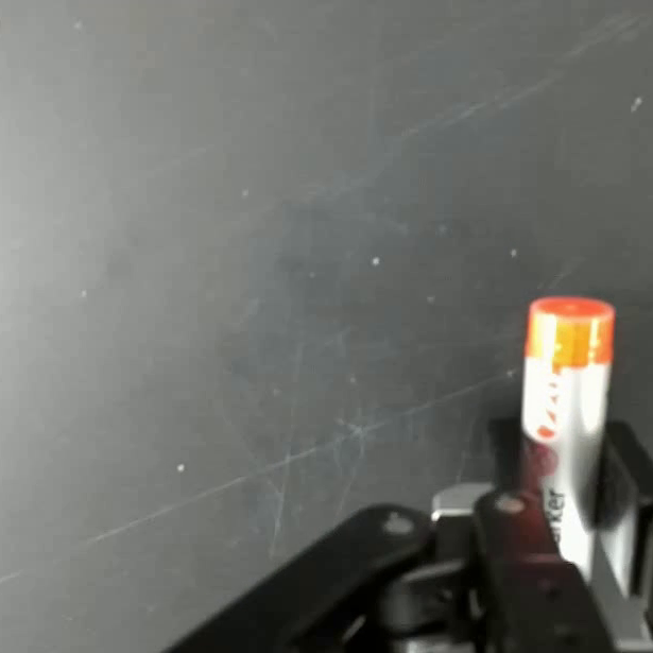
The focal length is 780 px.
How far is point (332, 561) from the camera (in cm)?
11.1
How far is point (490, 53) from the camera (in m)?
0.153
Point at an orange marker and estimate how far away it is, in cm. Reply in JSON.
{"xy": [571, 322], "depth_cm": 15.1}
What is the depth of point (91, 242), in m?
0.163
